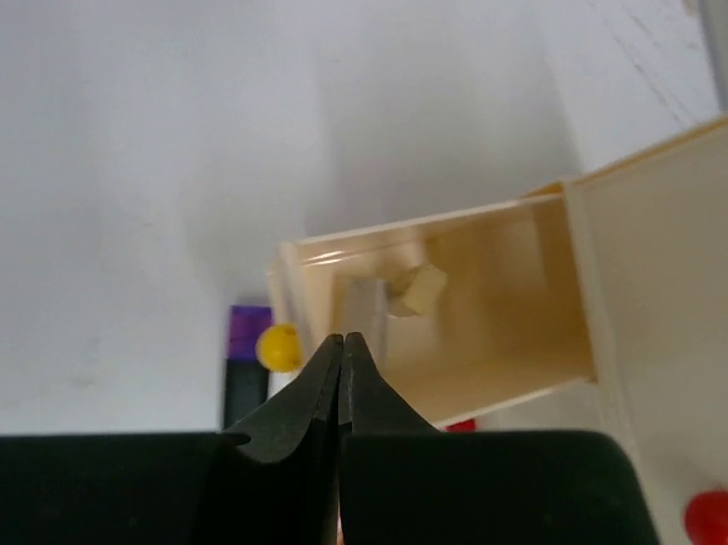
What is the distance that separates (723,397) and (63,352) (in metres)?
0.300

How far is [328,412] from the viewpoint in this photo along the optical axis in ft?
0.288

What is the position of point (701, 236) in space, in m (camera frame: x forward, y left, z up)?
(0.137, -0.094, 0.010)

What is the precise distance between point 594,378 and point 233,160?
0.237 m

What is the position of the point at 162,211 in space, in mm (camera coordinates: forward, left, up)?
(295, 121, 37)

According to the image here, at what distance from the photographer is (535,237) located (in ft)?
0.846

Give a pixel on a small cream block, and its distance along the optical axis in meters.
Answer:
[417,290], 0.212 meters

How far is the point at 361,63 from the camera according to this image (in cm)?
34.4

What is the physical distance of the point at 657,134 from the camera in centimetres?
41.5

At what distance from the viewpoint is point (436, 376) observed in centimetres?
23.8

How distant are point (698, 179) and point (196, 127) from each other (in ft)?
0.880

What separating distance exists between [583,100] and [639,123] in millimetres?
57

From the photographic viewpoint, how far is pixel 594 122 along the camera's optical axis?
398 millimetres

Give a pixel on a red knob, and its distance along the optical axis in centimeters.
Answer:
(722, 525), 13.7 centimeters

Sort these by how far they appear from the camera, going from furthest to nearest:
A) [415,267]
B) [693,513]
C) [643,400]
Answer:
[415,267], [643,400], [693,513]

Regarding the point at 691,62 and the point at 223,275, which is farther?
the point at 691,62

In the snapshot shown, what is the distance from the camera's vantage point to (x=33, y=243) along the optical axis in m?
0.274

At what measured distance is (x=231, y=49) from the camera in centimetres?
31.9
